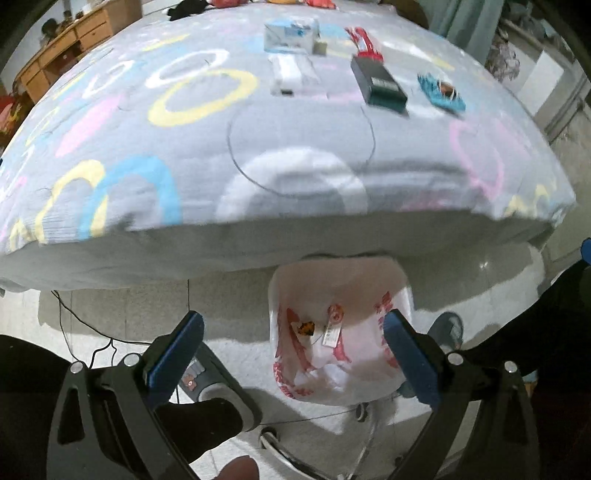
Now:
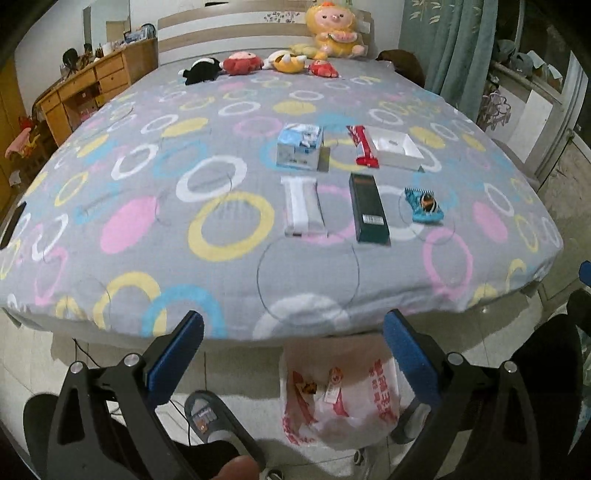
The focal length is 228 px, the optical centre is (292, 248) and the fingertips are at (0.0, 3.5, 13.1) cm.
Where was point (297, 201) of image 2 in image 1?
[288, 65]
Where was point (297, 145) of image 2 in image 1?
[289, 26]
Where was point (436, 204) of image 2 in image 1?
[456, 93]
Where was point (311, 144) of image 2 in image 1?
[304, 26]
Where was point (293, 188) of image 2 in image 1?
[283, 58]
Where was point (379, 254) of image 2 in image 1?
[397, 121]
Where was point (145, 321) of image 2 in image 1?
[84, 217]
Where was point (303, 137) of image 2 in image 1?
[295, 22]
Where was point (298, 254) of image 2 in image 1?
[288, 109]
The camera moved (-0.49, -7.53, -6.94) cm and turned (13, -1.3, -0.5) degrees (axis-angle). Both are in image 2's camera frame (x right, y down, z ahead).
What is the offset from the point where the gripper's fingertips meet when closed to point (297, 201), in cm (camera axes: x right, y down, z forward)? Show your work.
Match in image 1: (288, 65)
Lens distortion: too large to triangulate
Depth by eye ~ 26.6 cm
Right of the camera = (x - centre x) * depth / focal length = (297 - 292) * 26.6 / 228 = 0.6 cm
Down from the camera = (y - centre y) * depth / focal length = (201 - 248) * 26.6 / 228 = -5.5 cm
Offset = (right, down, depth) - fingertips = (0.6, -5.5, 26.6) - (0.0, 3.5, 13.1) = (0.6, -9.0, 13.5) cm
Between the fingers? no
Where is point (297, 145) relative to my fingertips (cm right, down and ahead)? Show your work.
Match in image 1: (289, 26)
Lens distortion: too large to triangulate
Depth by eye ~ 29.6 cm
Right of the camera ~ 0.7 cm
Down from the camera ~ -14.4 cm
Offset = (right, down, depth) - fingertips = (0.7, -14.4, 29.6) - (0.0, 3.5, 13.1) = (0.7, -17.9, 16.5) cm
Between the fingers? no
